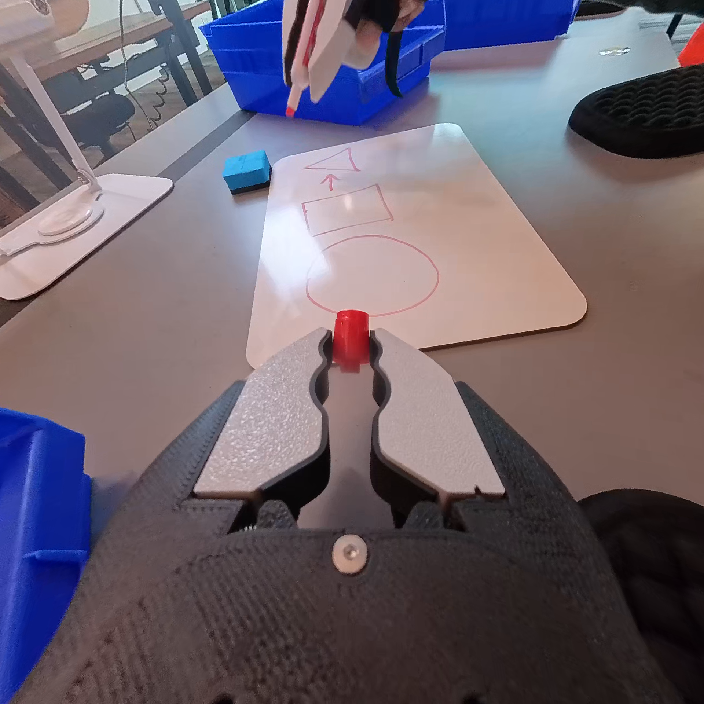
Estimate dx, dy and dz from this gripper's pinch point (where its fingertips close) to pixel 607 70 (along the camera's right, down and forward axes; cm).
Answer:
(33.6, -36.1, 24.4)

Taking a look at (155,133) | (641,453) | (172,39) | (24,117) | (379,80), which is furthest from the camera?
(172,39)

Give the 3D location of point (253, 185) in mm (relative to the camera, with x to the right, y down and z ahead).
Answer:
(-119, -201, 356)

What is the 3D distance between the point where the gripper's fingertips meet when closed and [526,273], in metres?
0.154

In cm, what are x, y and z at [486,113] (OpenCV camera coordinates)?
(16.9, -30.0, 37.1)

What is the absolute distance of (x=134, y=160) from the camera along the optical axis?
0.461m

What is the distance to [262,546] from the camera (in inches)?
1.99

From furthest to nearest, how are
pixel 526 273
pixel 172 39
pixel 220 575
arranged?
pixel 172 39 → pixel 526 273 → pixel 220 575

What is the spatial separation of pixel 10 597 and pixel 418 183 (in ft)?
1.238

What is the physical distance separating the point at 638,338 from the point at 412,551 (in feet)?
0.678

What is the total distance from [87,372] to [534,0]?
79.9 centimetres

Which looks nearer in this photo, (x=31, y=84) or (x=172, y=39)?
(x=31, y=84)

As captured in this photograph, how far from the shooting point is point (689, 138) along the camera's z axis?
10.02 inches

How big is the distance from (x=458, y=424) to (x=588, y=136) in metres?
0.385

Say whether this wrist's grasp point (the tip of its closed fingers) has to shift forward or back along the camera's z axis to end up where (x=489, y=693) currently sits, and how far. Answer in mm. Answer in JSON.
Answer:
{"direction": "back", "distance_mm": 107}

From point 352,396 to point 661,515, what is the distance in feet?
0.468

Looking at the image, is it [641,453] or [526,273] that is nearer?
[641,453]

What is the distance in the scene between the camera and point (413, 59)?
40.7 centimetres

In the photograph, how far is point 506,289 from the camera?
0.210 meters

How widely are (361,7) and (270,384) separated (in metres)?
0.297

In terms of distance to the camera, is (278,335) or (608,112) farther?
(608,112)

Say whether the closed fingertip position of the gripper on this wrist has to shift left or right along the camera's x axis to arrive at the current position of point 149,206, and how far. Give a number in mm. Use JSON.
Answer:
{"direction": "left", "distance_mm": 247}

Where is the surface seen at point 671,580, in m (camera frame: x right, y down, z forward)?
(0.113, 0.081, 0.104)

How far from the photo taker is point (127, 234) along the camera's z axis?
0.336 metres

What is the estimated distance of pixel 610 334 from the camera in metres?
0.179

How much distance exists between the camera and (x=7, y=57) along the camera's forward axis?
0.855 ft

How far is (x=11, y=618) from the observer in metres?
0.100
